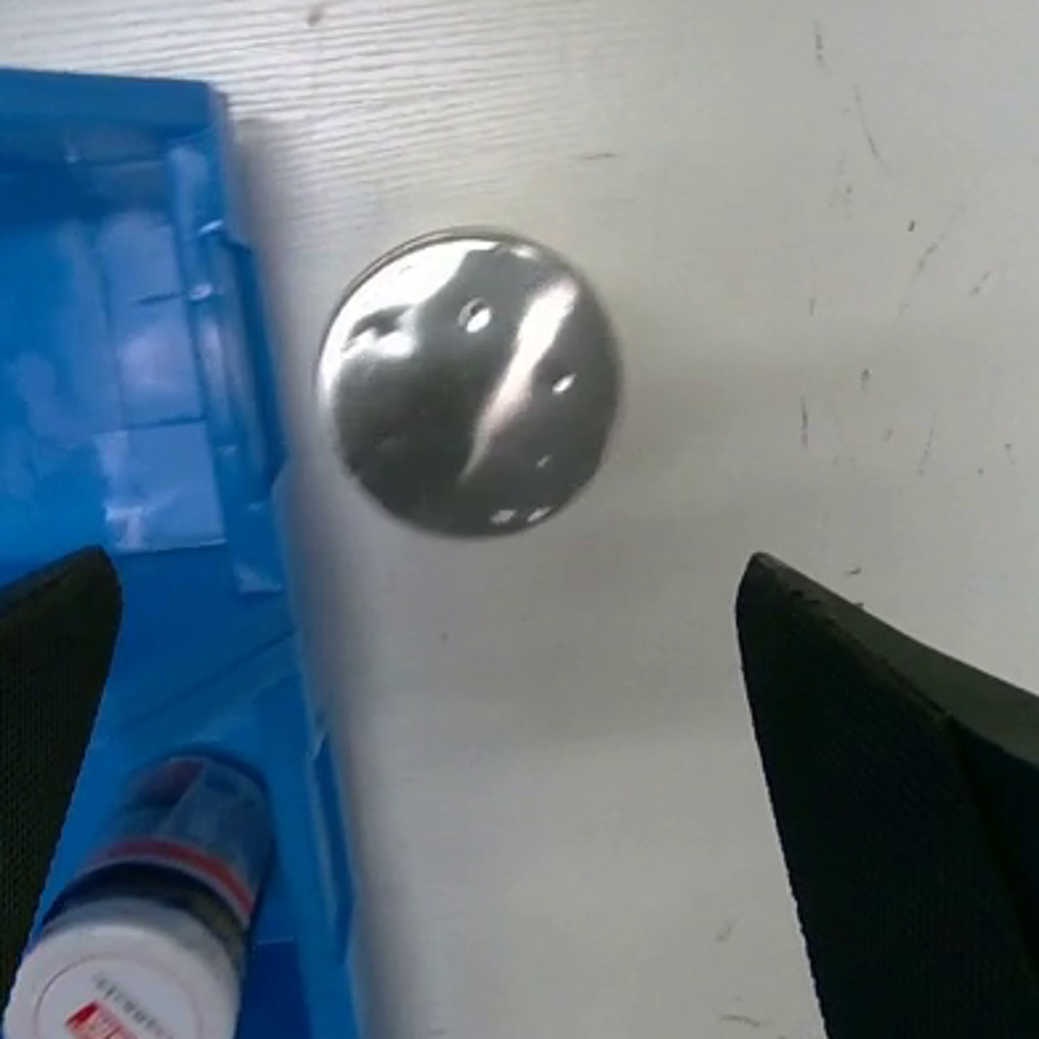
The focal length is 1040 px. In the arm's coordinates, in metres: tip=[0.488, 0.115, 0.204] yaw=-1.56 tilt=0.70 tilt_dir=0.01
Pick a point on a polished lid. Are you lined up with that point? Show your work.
Polished lid: at (469, 378)
Going straight down, the gripper lands at: (448, 396)
Error right in the picture ≈ 0.006 m
Error up in the picture ≈ 0.006 m
Picture right, in the arm's axes = (cos(yaw), sin(yaw)) = (cos(-1.56), sin(-1.56)) = (0.011, -1.000)
Picture up, in the arm's axes = (-sin(yaw), cos(yaw)) = (1.000, 0.011)
Move = error right * picture right + error up * picture up = 0.006 * (0.011, -1.000) + 0.006 * (1.000, 0.011) = (0.006, -0.006) m
Target = tip + move = (0.488, 0.115) + (0.006, -0.006) = (0.494, 0.109) m
Length of the move = sqrt(0.006^2 + (-0.006)^2) = 0.008 m
Lined up (within 0.02 m)? 0.008 < 0.02, so yes
